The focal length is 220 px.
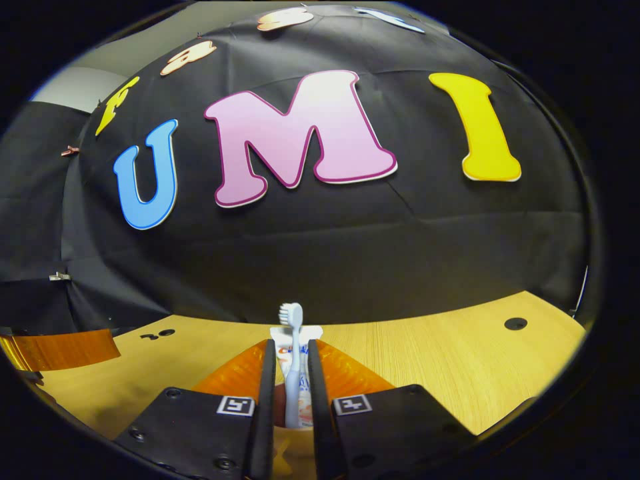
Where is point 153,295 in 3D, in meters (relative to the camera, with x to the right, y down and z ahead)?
(-0.565, 0.215, 0.547)

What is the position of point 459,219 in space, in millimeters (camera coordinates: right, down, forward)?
(277, -46, 355)

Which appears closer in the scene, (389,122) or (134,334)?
(389,122)

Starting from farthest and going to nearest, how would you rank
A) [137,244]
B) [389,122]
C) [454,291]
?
[137,244] → [454,291] → [389,122]

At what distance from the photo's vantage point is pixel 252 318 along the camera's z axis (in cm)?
50.2

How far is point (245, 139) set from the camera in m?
0.369

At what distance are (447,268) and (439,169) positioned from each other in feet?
0.711

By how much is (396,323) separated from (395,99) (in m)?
0.513

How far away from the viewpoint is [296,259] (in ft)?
1.384

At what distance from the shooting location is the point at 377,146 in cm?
34.9

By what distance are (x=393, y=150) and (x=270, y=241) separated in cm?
31.2

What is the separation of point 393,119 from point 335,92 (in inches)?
5.05

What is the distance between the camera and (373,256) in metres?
0.397

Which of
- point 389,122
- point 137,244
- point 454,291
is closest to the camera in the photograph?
point 389,122

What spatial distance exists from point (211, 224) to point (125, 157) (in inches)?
16.97

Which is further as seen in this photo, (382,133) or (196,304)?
(196,304)

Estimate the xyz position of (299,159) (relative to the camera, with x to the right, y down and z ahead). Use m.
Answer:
(-0.034, -0.170, 0.369)

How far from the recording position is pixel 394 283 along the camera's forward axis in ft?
1.328

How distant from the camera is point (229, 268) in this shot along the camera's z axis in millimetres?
456

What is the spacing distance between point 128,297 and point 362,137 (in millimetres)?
929

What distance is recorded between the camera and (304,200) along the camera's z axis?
387 millimetres

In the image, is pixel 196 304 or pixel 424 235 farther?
pixel 196 304

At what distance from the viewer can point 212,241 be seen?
436mm
